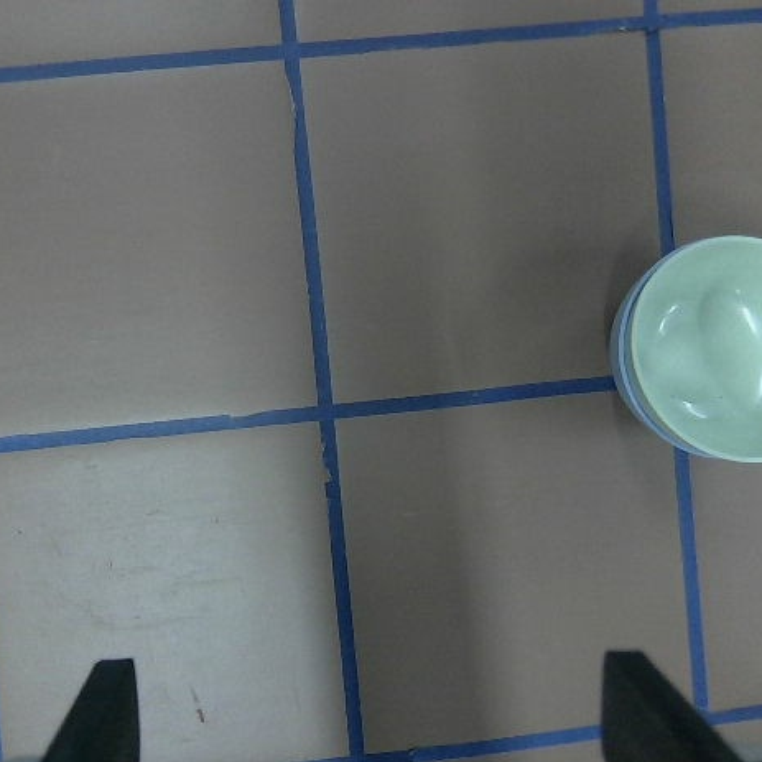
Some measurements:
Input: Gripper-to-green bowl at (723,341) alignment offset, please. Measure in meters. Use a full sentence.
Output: To aim the arm at the green bowl at (723,341), jog it 0.259 m to the right and 0.056 m up.
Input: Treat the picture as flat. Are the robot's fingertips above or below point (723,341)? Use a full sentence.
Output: The robot's fingertips appear below point (723,341) in the picture.
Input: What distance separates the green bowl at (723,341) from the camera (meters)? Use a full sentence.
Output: In camera coordinates, the green bowl at (723,341) has a depth of 0.500 m.
